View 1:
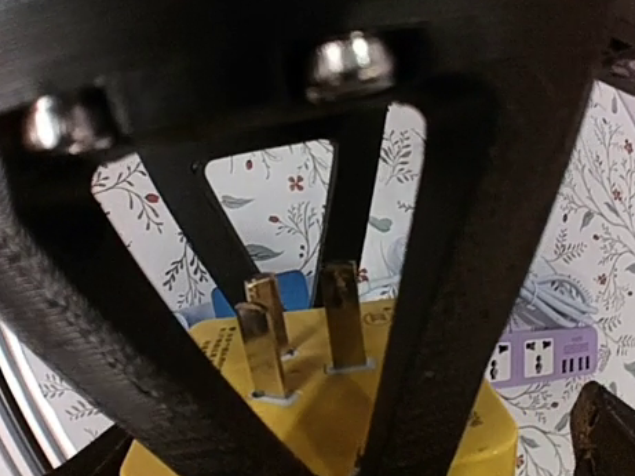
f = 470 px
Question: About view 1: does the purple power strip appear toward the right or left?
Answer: right

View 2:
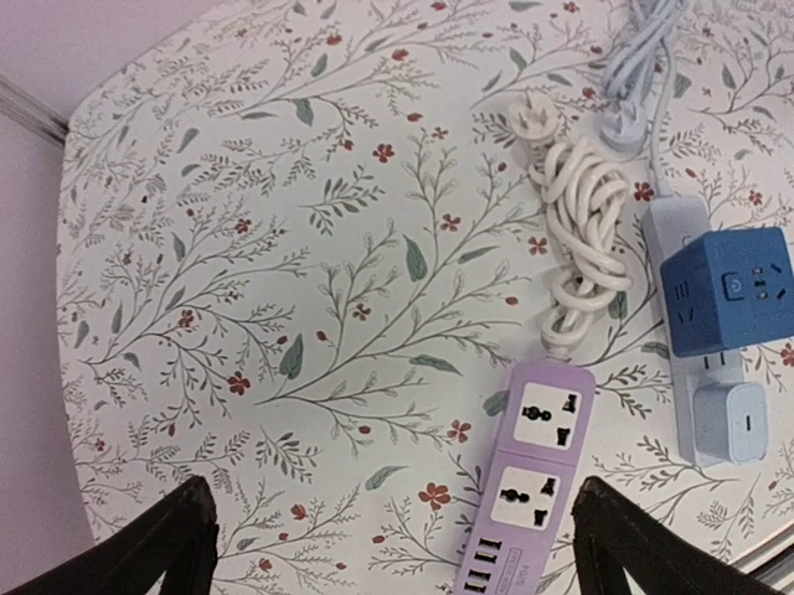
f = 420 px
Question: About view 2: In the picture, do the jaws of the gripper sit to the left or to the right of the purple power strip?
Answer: left

